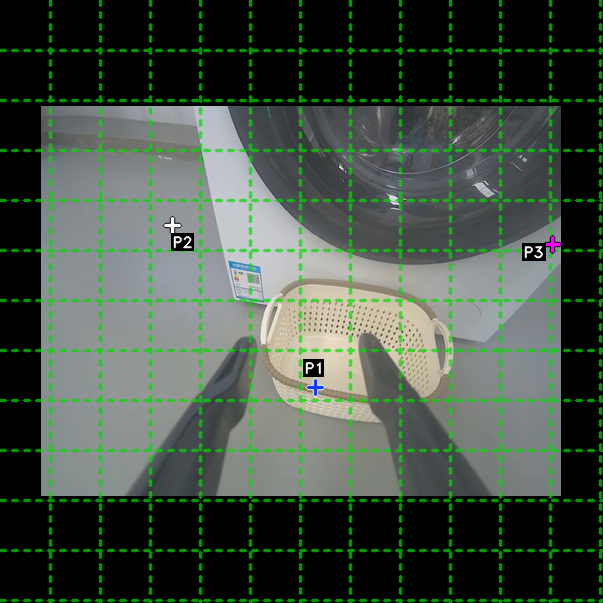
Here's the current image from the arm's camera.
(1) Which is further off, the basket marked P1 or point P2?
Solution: Point P2.
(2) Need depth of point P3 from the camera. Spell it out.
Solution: Thirty-six centimetres.
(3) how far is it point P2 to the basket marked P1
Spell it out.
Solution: Sixty-nine centimetres.
